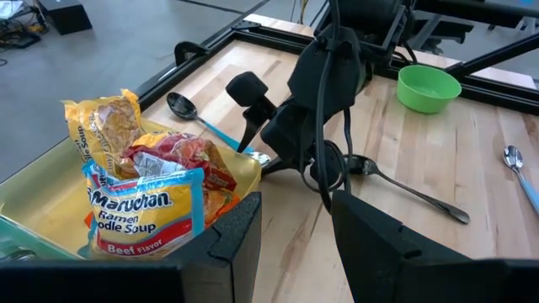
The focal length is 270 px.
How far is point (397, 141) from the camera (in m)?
0.479
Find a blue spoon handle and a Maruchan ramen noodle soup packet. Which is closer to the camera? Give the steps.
Blue spoon handle: at (223, 137), depth ≈ 46.0 cm
Maruchan ramen noodle soup packet: at (148, 207), depth ≈ 24.6 cm
Depths: 24.6 < 46.0
Closer to the camera: Maruchan ramen noodle soup packet
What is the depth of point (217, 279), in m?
0.051
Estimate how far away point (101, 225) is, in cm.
24.3
